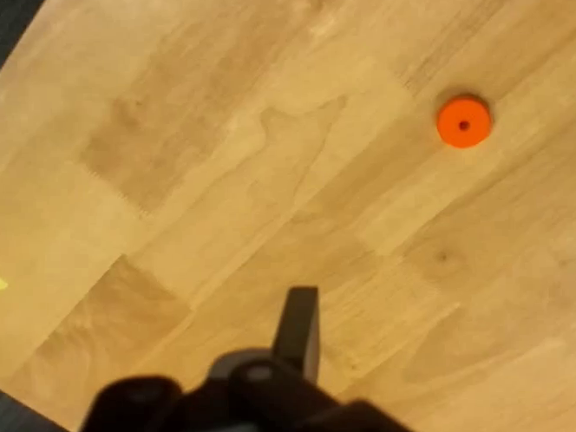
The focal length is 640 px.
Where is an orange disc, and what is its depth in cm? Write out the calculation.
Position in the image: (464, 121)
Endpoints: (437, 122), (491, 122)
Apparent span = 491 − 437 = 54 px
Actual span ≈ 3.7 cm
Distance from the camera = focal length × actual span ÷ apparent span = 640 × 3.7 ÷ 54 = 43.9 cm
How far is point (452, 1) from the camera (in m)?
0.41
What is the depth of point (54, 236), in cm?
52.6
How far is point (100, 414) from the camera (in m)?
0.10
